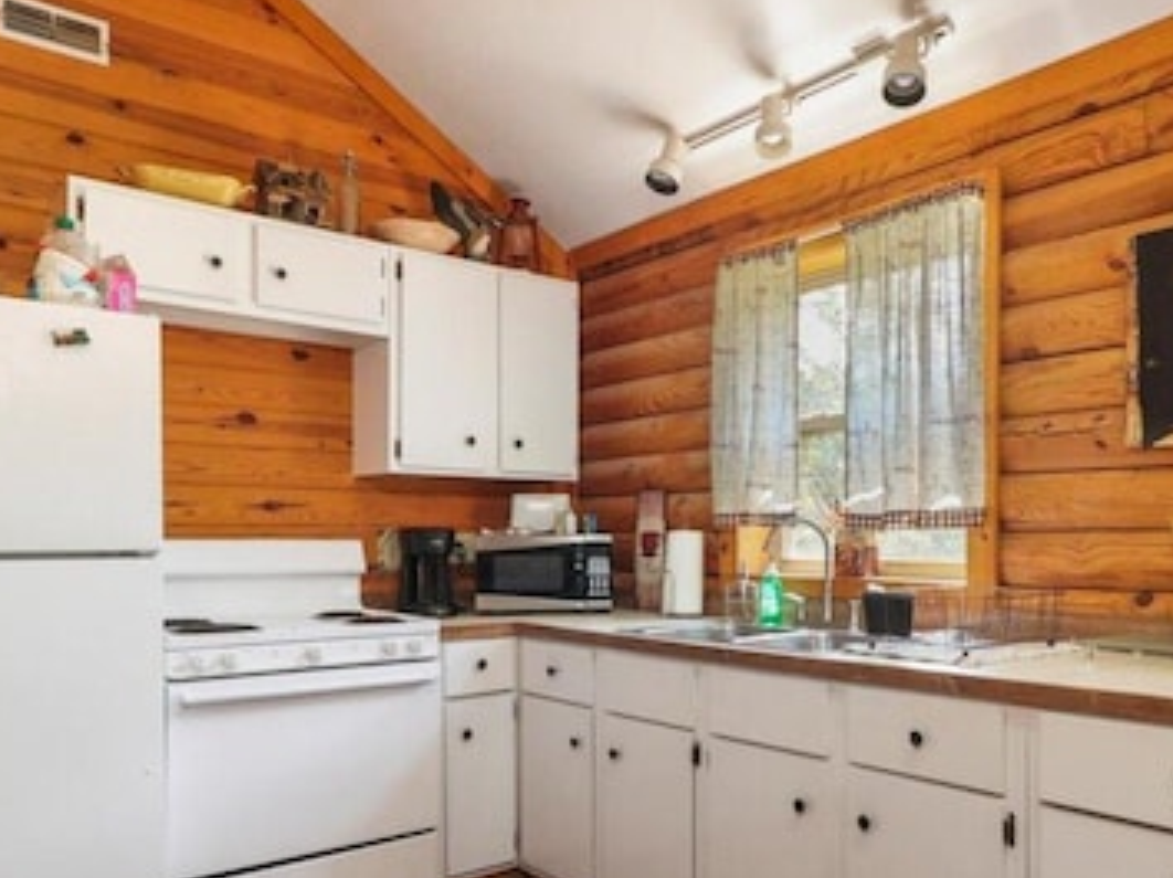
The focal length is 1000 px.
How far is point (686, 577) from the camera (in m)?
3.35
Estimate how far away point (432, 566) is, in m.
3.52
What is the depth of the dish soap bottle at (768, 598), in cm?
307.8
